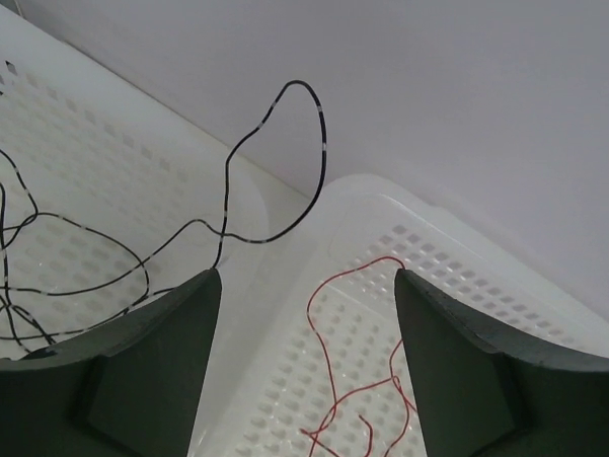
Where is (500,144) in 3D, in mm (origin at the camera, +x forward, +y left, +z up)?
(182, -90, 39)

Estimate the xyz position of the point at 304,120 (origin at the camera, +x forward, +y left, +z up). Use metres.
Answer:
(0.231, 0.001, 0.063)

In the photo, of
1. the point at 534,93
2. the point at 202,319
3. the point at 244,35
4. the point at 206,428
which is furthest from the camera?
the point at 206,428

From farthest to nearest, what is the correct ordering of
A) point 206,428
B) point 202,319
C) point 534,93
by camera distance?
1. point 206,428
2. point 534,93
3. point 202,319

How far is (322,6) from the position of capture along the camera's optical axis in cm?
16.6

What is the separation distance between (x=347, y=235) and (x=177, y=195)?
10.0cm

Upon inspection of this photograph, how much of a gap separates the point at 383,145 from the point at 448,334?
0.15 metres

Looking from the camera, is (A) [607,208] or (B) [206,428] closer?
(A) [607,208]

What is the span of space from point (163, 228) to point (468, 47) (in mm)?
198

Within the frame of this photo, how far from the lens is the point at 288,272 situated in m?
0.28

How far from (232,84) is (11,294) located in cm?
18.1

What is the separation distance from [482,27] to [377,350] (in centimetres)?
21.7

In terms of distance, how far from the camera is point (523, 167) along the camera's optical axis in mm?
186

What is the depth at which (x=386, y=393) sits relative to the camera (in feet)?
0.92

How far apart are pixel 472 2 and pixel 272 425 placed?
0.819ft

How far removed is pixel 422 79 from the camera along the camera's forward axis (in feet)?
0.57

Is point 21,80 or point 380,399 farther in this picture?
point 380,399

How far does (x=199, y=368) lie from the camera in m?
0.12

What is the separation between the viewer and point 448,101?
0.18 metres

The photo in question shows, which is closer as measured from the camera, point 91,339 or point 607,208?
point 91,339

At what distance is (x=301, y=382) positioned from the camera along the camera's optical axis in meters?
0.26

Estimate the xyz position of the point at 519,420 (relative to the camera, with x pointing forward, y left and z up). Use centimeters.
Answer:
(6.1, -3.4, -3.0)

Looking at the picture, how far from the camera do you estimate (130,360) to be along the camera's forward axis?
0.08 meters
